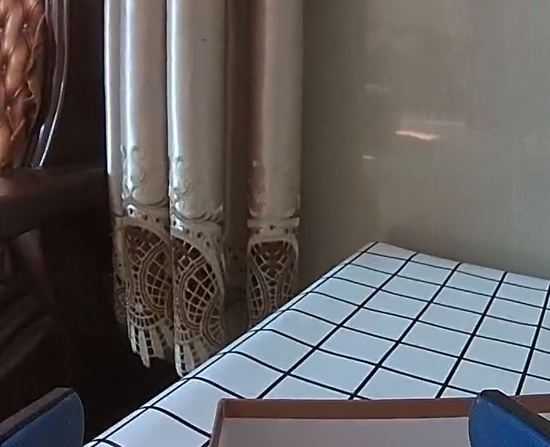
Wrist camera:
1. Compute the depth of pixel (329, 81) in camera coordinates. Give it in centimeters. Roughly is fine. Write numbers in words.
sixty-four centimetres
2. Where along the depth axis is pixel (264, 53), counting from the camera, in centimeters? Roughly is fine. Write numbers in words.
fifty-seven centimetres
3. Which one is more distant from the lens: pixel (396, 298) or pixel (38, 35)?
pixel (38, 35)
